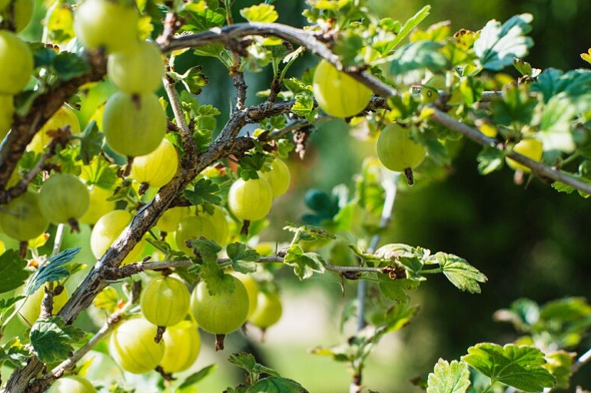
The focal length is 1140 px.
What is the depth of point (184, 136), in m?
0.347
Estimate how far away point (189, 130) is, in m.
0.351
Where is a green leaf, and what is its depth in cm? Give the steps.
Position in the image: (512, 365)
Endpoints: (467, 352), (555, 378)
Size in the image = sqrt((555 - 467)^2 + (378 - 352)^2) = 92 px
True size ≈ 2.8 cm
Distance from the camera = focal length * true size / size in the image = 1140 * 2.8 / 92 = 34.7 cm
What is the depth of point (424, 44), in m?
0.278
